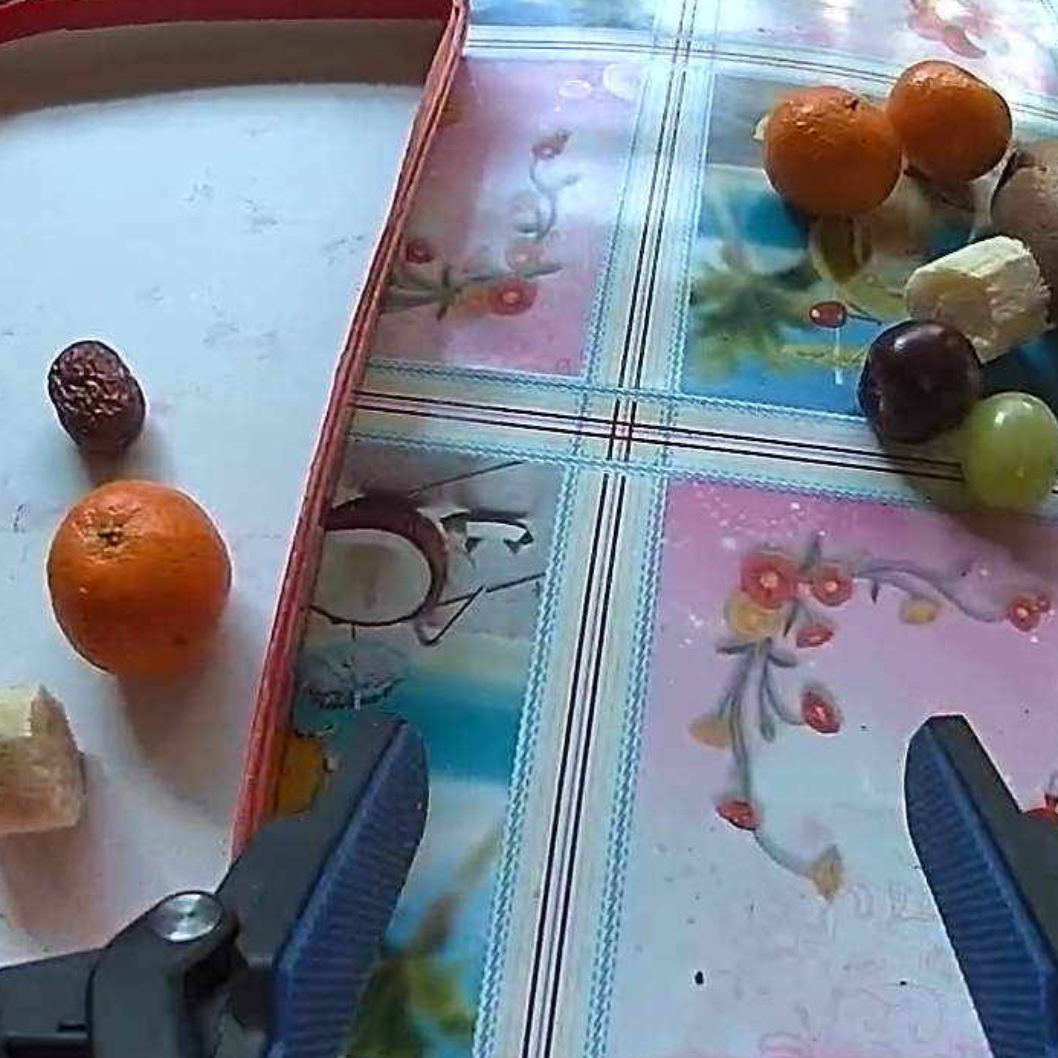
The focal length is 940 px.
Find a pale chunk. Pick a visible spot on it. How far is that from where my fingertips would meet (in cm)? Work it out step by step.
Where the fingertips would meet: at (665, 733), depth ≈ 13.1 cm
Pale chunk: at (976, 290), depth ≈ 20.7 cm
Forward = object depth - fingertip depth = 20.7 - 13.1 = 7.6 cm
Right of the fingertips ≈ 7.2 cm
Down from the fingertips ≈ -8.0 cm
Distance = √(forward² + right² + down²) = √(7.6² + 7.2² + (-8.0)²) = 13.2 cm
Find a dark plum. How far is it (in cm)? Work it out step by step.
Location: (918, 379)
Opposite edges: (864, 416), (971, 348)
Span in the image = √((971 - 864)² + (416 - 348)²) = 127 px
Actual span ≈ 2.8 cm
Distance from the camera = focal length × actual span / span in the image = 940 × 2.8 / 127 = 20.7 cm
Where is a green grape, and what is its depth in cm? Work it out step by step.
Location: (1009, 451)
Opposite edges: (1009, 393), (1009, 513)
Span in the image = 513 - 393 = 120 px
Actual span ≈ 2.6 cm
Distance from the camera = focal length × actual span / span in the image = 940 × 2.6 / 120 = 20.4 cm
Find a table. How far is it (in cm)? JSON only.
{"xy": [831, 677], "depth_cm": 18.0}
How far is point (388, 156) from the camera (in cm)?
24.5
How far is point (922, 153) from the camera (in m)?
0.243
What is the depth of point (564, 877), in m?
0.157
